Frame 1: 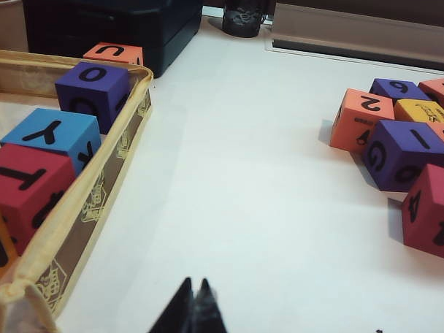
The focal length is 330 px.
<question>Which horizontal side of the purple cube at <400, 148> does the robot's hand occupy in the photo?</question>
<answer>left</answer>
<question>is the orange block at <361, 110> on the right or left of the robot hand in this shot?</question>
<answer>right</answer>
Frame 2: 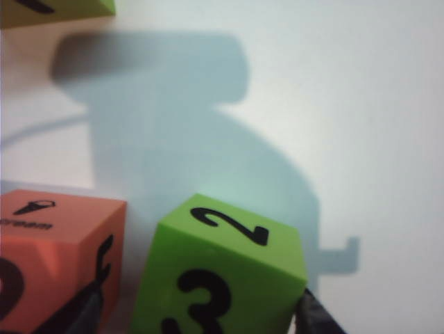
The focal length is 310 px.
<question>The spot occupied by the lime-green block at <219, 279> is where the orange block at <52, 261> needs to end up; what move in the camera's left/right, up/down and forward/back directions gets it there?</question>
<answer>right 0.049 m / down 0.006 m / forward 0.002 m</answer>
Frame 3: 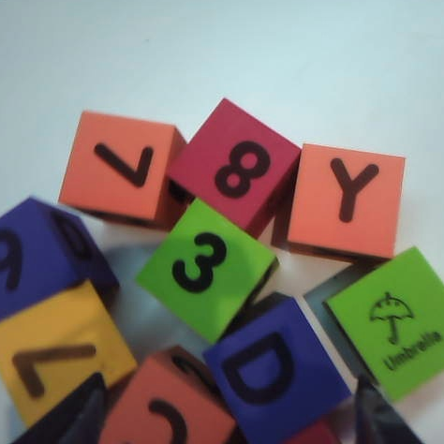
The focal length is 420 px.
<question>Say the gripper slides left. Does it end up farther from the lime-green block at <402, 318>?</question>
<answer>yes</answer>
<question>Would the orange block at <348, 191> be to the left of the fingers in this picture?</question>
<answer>no</answer>
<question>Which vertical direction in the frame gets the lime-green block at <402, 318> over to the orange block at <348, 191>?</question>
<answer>up</answer>
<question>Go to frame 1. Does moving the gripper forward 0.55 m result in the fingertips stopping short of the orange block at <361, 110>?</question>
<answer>no</answer>
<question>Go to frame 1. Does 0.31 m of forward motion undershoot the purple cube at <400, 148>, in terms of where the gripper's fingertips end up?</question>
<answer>no</answer>
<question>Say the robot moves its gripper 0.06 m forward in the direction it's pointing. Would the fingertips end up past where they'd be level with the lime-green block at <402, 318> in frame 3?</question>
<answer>no</answer>
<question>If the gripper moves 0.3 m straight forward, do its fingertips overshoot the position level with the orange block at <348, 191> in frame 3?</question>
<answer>yes</answer>
